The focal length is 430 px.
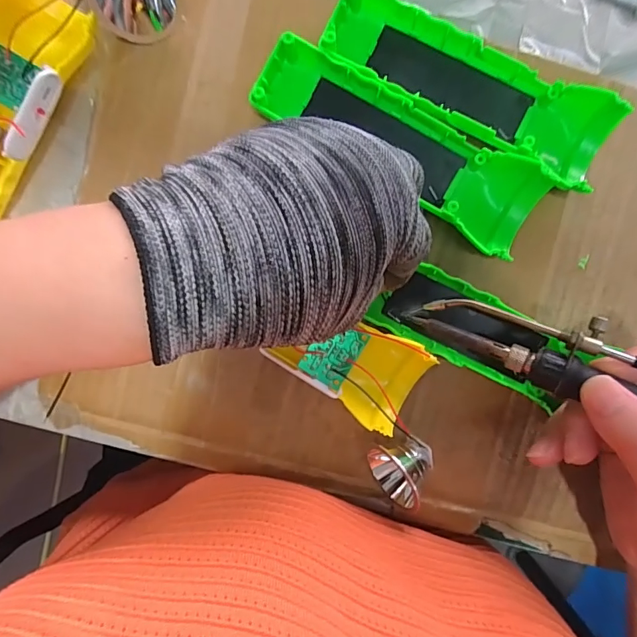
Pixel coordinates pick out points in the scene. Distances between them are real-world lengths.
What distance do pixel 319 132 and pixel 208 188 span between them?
0.045 m

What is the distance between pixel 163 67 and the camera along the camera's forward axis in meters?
0.249

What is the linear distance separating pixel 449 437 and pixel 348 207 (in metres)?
0.174

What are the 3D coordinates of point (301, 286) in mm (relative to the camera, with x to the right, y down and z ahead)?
(-6, -11, 145)

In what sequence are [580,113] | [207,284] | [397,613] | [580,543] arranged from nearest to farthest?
[207,284]
[397,613]
[580,113]
[580,543]

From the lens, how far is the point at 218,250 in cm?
13.8

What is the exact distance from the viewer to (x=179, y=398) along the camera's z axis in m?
0.259

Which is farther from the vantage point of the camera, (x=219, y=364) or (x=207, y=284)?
(x=219, y=364)

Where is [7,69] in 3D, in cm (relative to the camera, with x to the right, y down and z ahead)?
(-15.5, -12.4, 22.7)

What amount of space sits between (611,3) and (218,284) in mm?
295

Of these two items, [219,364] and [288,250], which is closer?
[288,250]

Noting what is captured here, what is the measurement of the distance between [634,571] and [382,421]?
155 millimetres

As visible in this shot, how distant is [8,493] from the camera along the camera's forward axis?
1.875 ft

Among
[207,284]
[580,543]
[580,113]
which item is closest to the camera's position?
[207,284]

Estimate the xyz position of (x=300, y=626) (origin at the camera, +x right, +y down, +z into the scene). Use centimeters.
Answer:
(-0.7, 11.7, 16.1)

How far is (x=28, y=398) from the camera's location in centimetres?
26.2

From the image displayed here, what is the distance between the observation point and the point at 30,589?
0.521ft

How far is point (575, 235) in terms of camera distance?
0.254m

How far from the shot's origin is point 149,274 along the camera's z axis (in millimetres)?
134

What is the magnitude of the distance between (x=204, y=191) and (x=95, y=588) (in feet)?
0.484

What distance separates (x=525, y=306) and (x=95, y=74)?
0.919ft

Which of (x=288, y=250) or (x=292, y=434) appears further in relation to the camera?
(x=292, y=434)

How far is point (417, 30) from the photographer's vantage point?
0.787 feet
